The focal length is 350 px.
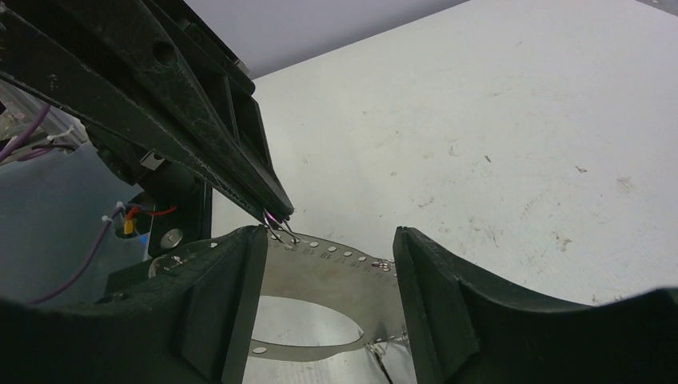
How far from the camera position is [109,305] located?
6.3 centimetres

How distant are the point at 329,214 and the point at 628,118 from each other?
1.183ft

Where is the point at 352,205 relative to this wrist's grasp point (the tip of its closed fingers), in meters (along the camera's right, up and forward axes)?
(0.022, 0.002, 0.260)

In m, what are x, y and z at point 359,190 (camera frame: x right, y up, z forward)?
(0.028, 0.002, 0.423)

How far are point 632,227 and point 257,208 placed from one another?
344mm

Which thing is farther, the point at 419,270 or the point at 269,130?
the point at 269,130

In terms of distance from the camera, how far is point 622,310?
0.123 ft

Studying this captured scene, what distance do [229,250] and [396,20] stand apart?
0.70 metres

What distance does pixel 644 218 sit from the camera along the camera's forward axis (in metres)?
0.31

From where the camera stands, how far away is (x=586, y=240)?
0.31 m

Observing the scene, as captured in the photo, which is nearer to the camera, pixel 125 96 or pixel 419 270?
pixel 419 270

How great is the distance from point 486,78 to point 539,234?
0.892 feet

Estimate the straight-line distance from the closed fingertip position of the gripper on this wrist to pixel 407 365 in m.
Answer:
0.19

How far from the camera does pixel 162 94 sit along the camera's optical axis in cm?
13.5

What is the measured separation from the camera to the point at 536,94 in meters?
0.46

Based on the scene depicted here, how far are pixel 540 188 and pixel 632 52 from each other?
0.28 meters

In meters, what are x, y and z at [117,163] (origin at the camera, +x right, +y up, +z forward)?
(-0.245, 0.031, 0.386)

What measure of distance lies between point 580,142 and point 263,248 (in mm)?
399

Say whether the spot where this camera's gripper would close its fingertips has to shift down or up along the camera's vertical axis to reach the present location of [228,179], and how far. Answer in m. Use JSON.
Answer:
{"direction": "up", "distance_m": 0.023}

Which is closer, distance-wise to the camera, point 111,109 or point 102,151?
point 111,109

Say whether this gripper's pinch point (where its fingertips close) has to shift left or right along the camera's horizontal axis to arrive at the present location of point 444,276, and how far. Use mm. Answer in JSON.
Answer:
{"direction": "right", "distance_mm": 31}

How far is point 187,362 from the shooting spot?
7.2cm

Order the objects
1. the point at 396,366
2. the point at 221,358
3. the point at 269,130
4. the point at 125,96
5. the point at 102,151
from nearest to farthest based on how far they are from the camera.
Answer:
the point at 221,358, the point at 125,96, the point at 396,366, the point at 102,151, the point at 269,130

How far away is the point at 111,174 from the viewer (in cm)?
58.4

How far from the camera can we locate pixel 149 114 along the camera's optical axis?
0.448 feet

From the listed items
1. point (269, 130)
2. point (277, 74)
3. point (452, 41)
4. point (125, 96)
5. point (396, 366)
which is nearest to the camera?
point (125, 96)

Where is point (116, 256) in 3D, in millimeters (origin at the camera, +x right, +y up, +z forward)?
(-289, -85, 451)
